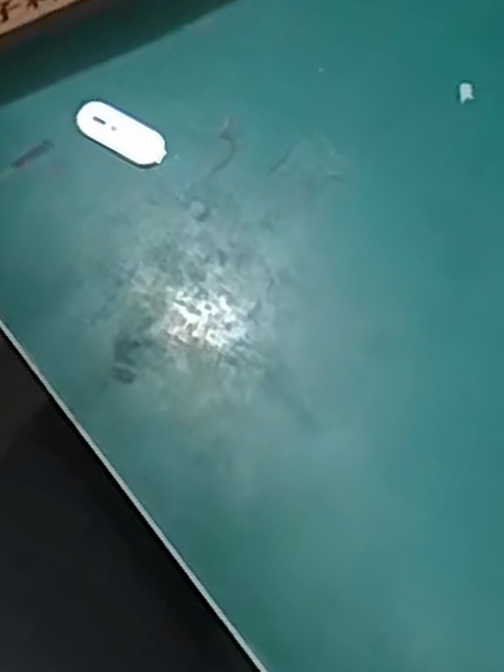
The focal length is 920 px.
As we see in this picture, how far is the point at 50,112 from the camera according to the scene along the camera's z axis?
463mm

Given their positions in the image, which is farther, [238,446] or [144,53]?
[144,53]

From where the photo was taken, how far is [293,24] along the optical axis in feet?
1.58

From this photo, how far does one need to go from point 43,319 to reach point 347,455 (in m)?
0.15

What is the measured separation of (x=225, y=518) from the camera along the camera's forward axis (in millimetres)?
423

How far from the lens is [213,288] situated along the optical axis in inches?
17.55

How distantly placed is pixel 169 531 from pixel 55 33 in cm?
26.2

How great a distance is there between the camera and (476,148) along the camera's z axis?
468 mm

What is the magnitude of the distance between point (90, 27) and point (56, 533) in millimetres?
326

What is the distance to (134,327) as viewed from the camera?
43.9 cm

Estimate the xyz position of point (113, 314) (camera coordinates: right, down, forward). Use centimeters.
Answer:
(-6.6, -1.1, 43.9)

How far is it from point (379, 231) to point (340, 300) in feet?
0.14

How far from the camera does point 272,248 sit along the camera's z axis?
0.45 meters

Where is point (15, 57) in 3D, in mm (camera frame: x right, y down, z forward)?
(-126, -149, 469)

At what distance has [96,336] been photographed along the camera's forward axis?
43.7cm

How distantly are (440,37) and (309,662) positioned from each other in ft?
1.03

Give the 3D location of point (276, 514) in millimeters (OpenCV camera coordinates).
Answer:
(10, 77, 425)

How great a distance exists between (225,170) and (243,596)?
19.9cm

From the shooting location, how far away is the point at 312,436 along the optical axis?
43.2cm

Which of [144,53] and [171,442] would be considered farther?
[144,53]
